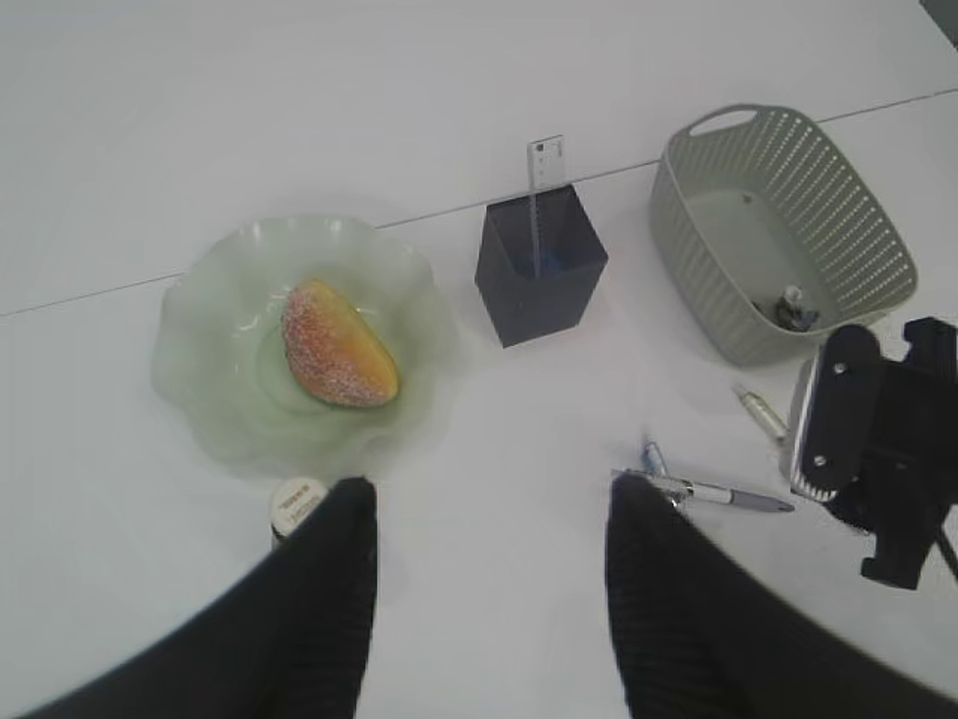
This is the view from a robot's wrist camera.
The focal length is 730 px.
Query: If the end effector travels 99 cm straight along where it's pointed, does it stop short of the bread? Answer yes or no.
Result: no
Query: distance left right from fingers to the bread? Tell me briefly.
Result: Best guess: 10.8 cm left.
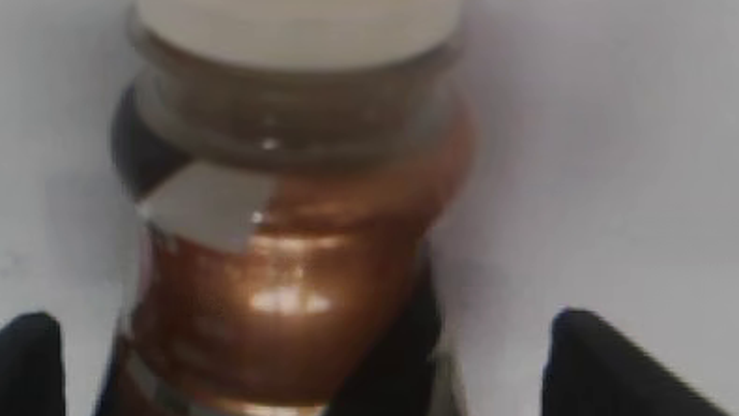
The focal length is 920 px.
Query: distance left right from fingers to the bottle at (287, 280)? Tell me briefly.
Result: Best guess: 0.2 cm left.
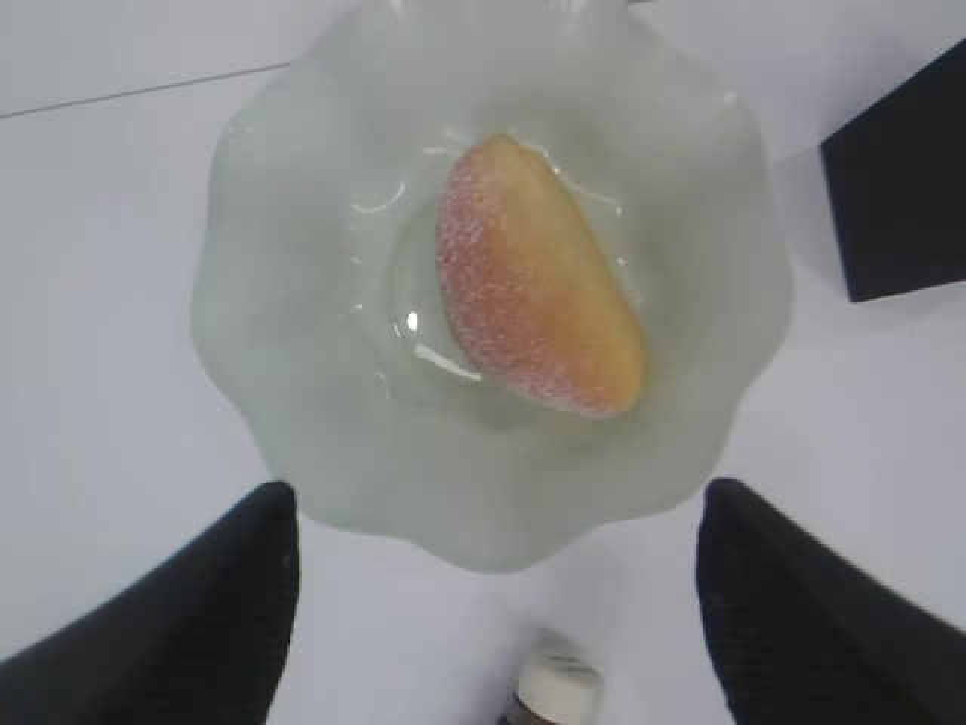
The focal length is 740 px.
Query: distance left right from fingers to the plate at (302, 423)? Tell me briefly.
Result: Best guess: 7.6 cm left.
